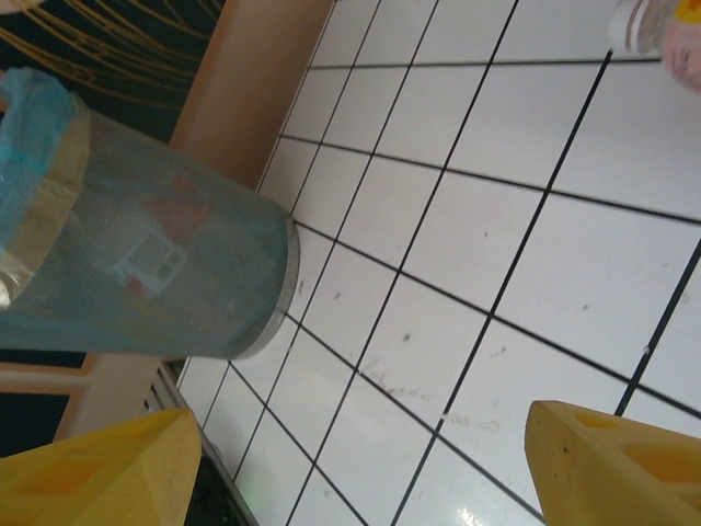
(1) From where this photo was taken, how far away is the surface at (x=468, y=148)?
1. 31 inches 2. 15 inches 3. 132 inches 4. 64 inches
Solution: 2
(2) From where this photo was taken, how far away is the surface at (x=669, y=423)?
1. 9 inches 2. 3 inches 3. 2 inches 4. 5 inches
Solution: 1
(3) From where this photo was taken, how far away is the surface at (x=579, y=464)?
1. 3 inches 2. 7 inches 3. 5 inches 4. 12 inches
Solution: 1
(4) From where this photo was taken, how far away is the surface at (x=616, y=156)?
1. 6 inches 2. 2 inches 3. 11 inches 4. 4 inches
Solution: 3
